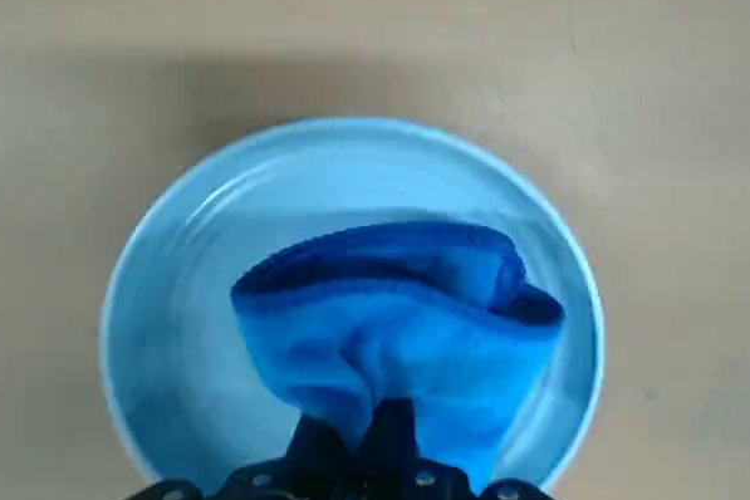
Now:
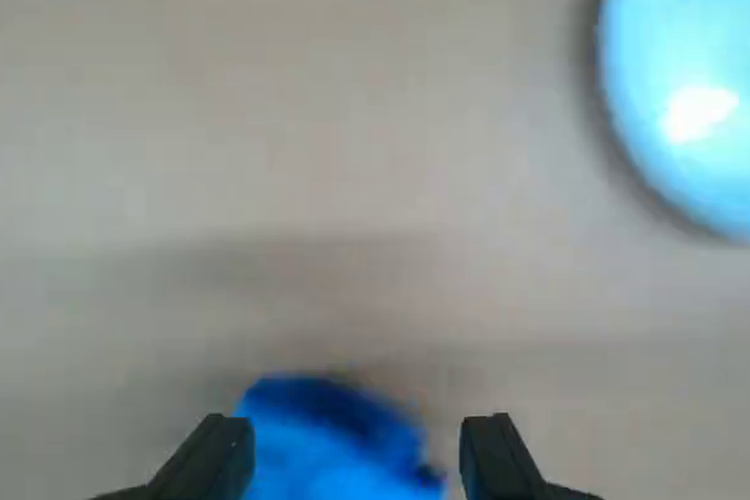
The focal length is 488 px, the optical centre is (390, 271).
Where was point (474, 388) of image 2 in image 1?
out of view
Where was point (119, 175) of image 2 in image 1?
out of view
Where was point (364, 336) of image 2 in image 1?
out of view
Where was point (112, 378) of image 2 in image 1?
out of view
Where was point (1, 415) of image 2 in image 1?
out of view
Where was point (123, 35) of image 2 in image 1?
out of view
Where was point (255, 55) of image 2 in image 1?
out of view
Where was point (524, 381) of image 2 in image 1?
out of view
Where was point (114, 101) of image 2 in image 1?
out of view
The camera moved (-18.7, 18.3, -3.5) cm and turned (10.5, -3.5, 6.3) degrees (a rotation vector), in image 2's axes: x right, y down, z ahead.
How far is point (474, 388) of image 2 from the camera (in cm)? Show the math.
Match in image 1: out of view, so can't triangulate
Estimated depth: about 26.3 cm
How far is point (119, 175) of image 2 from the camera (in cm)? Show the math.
Match in image 1: out of view, so can't triangulate
Estimated depth: about 25.1 cm
